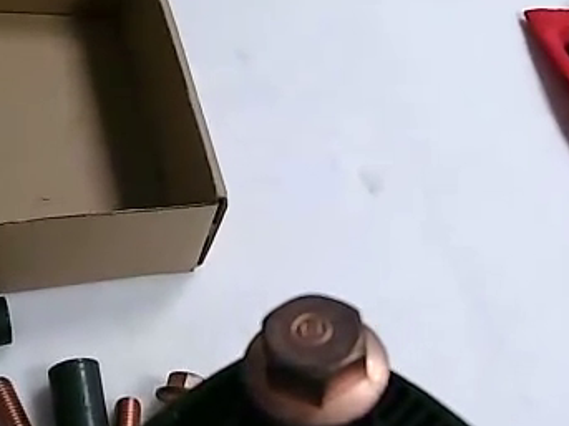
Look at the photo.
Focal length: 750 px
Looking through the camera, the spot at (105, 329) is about 31 cm away.
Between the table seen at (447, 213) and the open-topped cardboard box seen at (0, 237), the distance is 23 cm.
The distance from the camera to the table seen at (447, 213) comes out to 40 cm.
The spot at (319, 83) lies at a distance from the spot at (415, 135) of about 6 cm.
